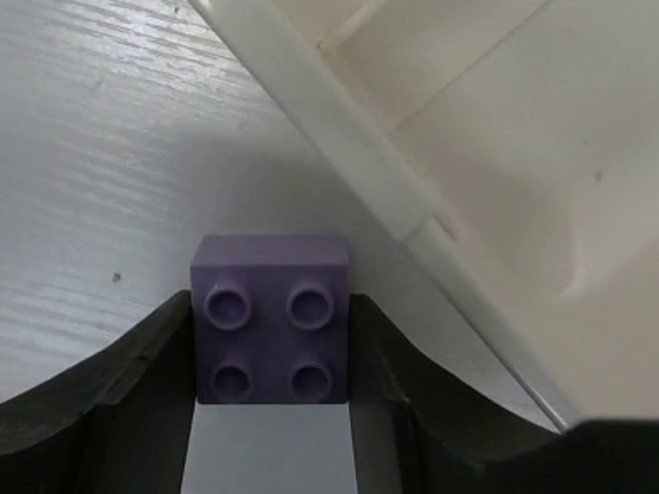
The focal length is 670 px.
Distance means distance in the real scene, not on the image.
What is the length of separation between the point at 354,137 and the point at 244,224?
0.070 meters

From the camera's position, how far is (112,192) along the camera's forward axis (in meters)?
0.142

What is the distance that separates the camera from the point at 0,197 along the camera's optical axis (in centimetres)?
14.1

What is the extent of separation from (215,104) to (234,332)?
0.155 feet

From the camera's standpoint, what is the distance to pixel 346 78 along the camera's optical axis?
0.134 m

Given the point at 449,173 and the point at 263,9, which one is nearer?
the point at 263,9

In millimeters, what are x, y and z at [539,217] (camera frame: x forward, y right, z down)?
(146, 45, -7)

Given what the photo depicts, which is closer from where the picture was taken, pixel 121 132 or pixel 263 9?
pixel 263 9

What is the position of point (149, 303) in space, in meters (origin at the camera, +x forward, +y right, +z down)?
(0.150, -0.041, 0.013)

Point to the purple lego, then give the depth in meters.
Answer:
(270, 318), 0.130 meters

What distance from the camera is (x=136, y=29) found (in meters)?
0.132

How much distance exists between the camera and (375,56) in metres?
0.133

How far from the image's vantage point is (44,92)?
0.442 feet

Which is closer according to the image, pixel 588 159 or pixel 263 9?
pixel 263 9

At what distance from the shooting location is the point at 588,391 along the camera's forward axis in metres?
0.161

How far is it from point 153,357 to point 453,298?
47mm

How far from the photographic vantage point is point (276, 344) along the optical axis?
131 millimetres

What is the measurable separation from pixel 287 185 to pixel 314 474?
7.3 cm
